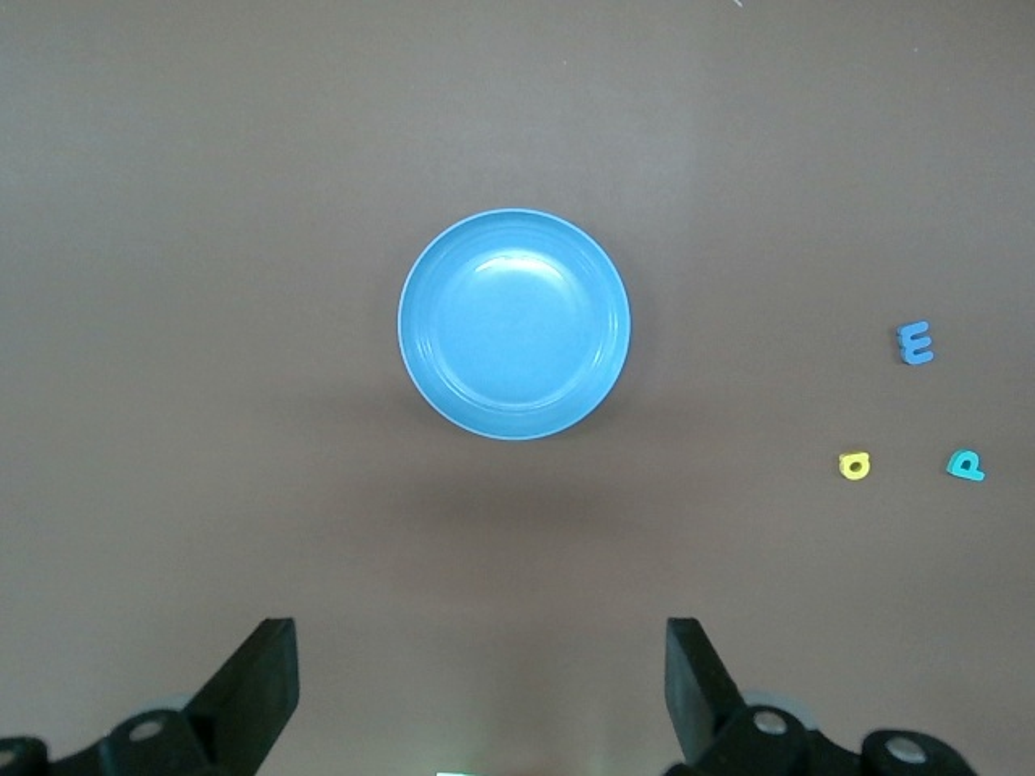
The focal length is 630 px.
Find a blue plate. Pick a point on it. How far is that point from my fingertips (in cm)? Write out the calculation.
Where the fingertips would meet: pixel (483, 632), depth ≈ 16.4 cm
Blue plate: pixel (511, 306), depth ≈ 54.6 cm
Forward = object depth − fingertip depth = 54.6 − 16.4 = 38.2 cm
Right of the fingertips ≈ 0.1 cm
Down from the fingertips ≈ -13.9 cm
Total distance = √(forward² + right² + down²) = √(38.2² + 0.1² + (-13.9)²) = 40.7 cm
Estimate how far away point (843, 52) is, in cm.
50.6
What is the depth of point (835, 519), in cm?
59.0
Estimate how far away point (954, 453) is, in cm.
57.4
